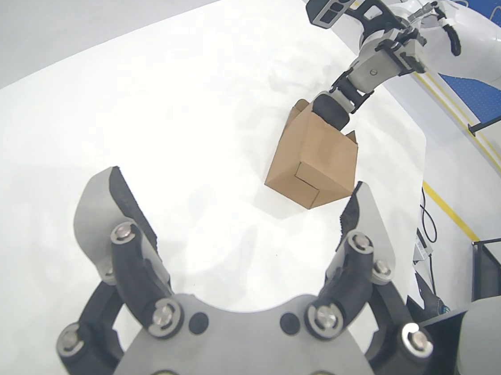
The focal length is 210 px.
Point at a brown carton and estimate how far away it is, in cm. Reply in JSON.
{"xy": [312, 169], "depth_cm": 24.0}
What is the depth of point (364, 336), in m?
0.277
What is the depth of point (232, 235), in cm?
24.9
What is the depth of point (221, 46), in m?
0.356
